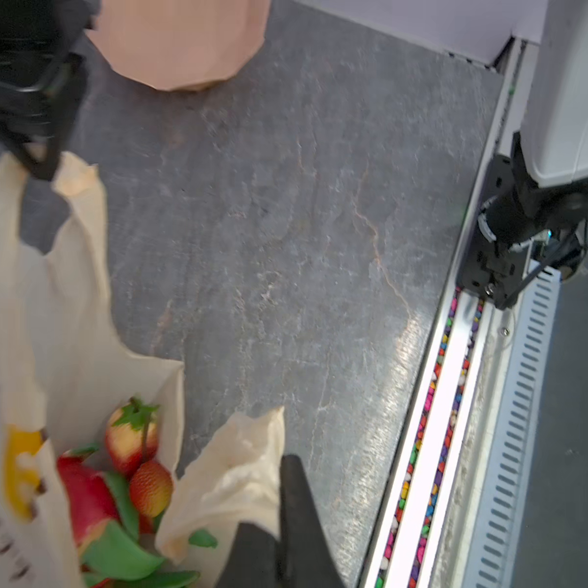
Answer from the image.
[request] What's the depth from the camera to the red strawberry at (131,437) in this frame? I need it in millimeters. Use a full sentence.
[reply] The z-distance from the camera to the red strawberry at (131,437) is 289 millimeters.
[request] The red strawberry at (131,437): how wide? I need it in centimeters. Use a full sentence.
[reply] A grasp on the red strawberry at (131,437) requires a jaw opening of about 4 centimeters.
